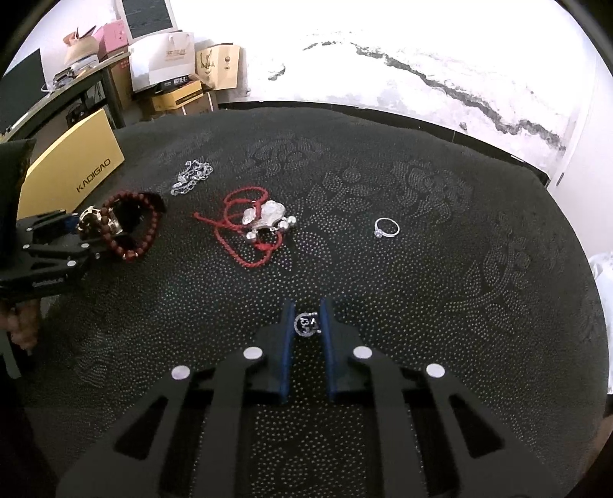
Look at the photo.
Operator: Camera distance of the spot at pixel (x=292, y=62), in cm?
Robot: 111.8cm
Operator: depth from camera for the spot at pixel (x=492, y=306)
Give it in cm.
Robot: 12.1cm
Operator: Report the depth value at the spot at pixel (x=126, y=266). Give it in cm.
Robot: 15.2cm
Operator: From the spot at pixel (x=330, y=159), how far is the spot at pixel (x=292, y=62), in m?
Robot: 1.415m
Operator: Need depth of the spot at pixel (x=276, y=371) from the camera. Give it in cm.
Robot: 7.2cm
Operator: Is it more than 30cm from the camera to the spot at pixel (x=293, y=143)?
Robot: no
